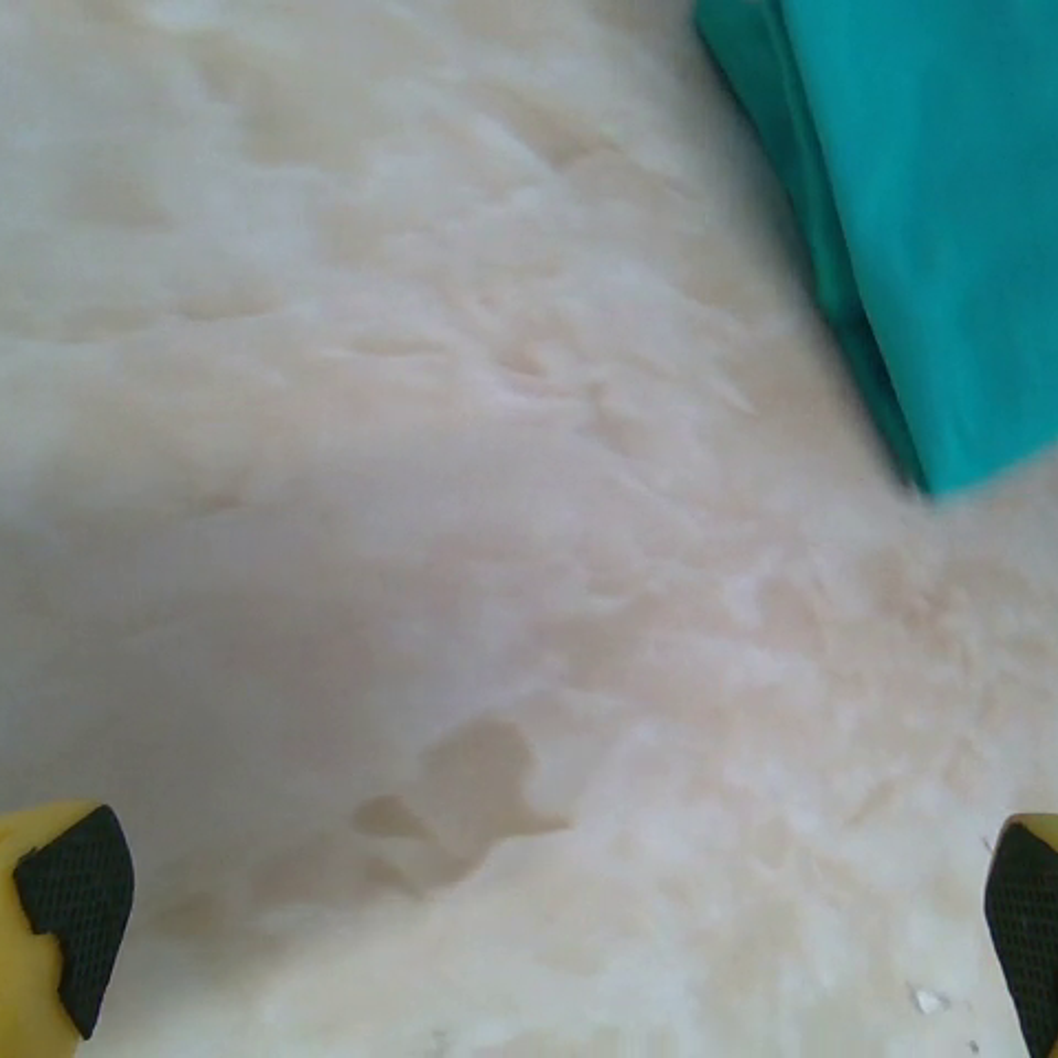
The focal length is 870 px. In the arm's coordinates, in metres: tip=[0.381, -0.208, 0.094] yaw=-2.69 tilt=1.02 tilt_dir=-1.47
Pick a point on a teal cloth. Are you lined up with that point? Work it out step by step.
Teal cloth: pixel (1028, 181)
Spot straight below the gripper: (339, 900)
Offset right in the picture ~ 0.154 m
Offset up in the picture ~ 0.192 m
Picture right, in the arm's axes = (cos(yaw), sin(yaw)) = (cos(-2.69), sin(-2.69)) = (-0.900, -0.436)
Picture up, in the arm's axes = (-sin(yaw), cos(yaw)) = (0.436, -0.900)
Move = offset right * picture right + offset up * picture up = 0.154 * (-0.900, -0.436) + 0.192 * (0.436, -0.900) = (-0.055, -0.240) m
Target = tip + move = (0.381, -0.208) + (-0.055, -0.240) = (0.326, -0.448) m
Length of the move = sqrt((-0.055)**2 + (-0.240)**2) = 0.246 m
Lined up (within 0.02 m)? 0.246 >= 0.02, so no
